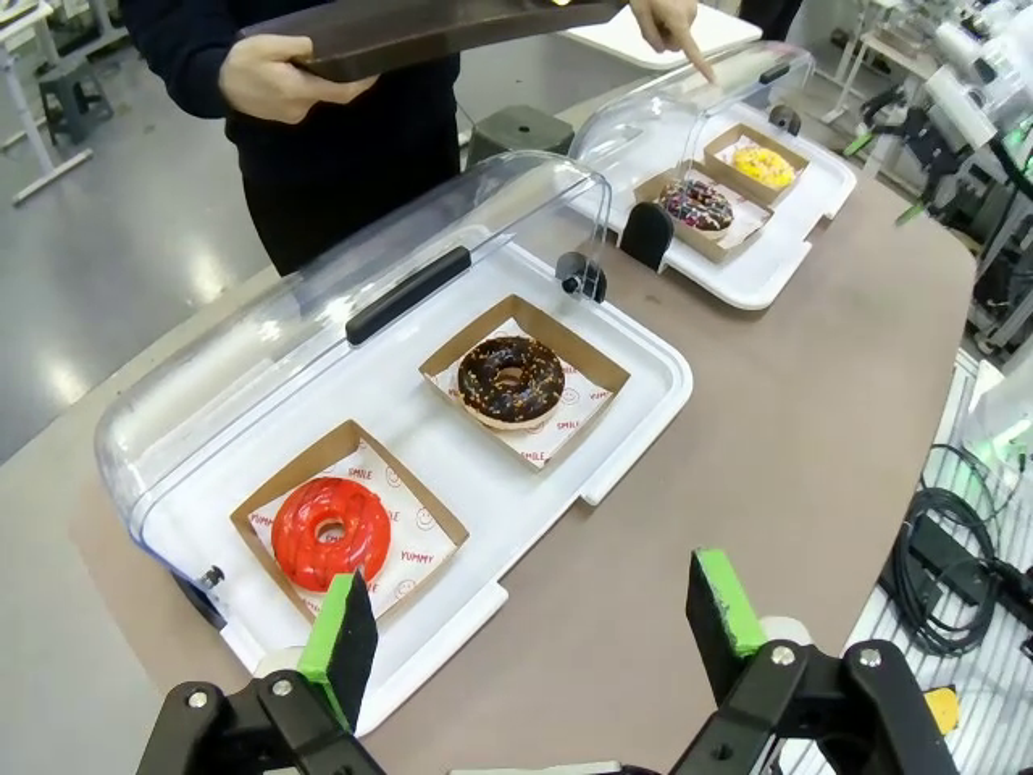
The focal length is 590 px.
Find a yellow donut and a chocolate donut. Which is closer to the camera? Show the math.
Yellow donut: at (759, 162), depth ~ 73.8 cm
Chocolate donut: at (510, 375), depth ~ 50.6 cm
Depths: 50.6 < 73.8
Answer: chocolate donut
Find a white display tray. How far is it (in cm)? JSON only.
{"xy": [507, 504], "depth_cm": 46.8}
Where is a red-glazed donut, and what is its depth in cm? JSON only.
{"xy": [325, 501], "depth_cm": 42.1}
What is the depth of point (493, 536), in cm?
45.2
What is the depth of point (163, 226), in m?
1.881
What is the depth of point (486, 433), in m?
0.504
